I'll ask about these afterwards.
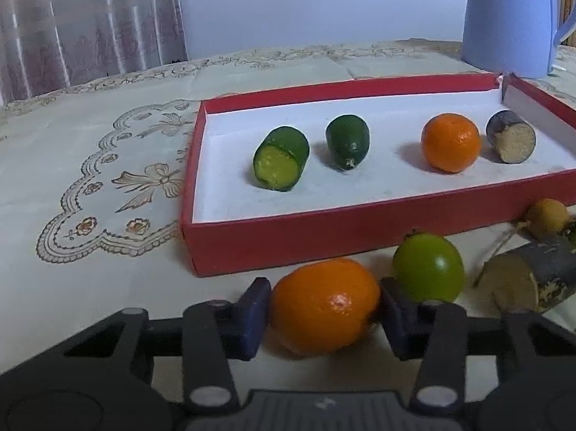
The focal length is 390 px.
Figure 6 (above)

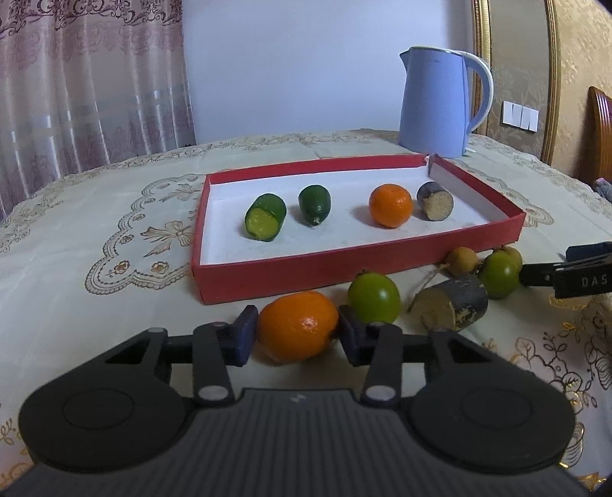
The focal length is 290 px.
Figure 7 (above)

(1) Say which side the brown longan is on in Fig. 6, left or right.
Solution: right
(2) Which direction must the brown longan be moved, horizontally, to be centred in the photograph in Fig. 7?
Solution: left
